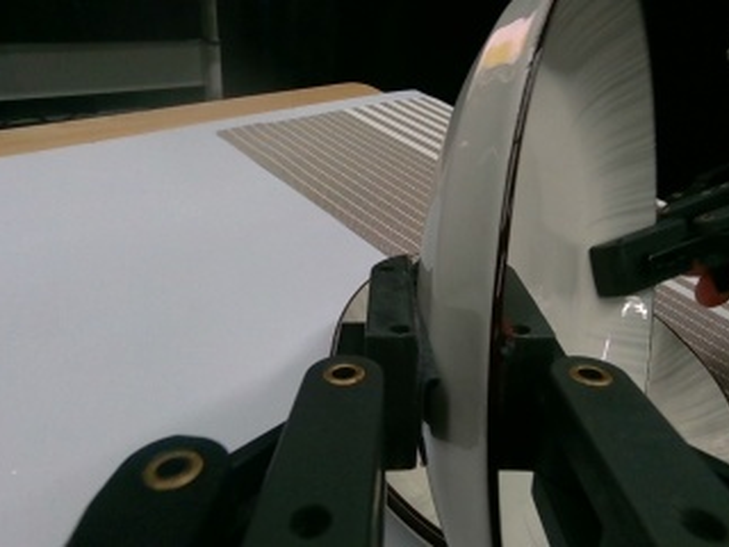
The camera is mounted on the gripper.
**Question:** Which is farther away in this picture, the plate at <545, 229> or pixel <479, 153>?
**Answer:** plate at <545, 229>

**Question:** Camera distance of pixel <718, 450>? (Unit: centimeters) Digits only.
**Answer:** 20.0

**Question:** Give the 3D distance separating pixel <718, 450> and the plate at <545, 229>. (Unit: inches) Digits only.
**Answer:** 4.8

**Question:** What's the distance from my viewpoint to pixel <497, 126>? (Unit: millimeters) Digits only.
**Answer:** 77

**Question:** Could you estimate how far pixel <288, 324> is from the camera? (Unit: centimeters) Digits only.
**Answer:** 27.9

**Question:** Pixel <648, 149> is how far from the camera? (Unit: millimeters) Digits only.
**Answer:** 198

